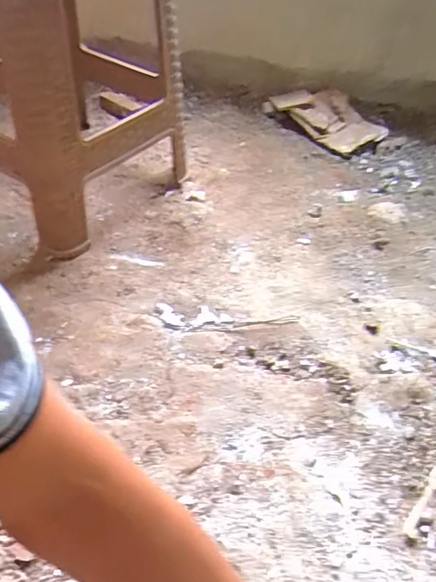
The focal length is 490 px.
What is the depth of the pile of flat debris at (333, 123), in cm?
127.5
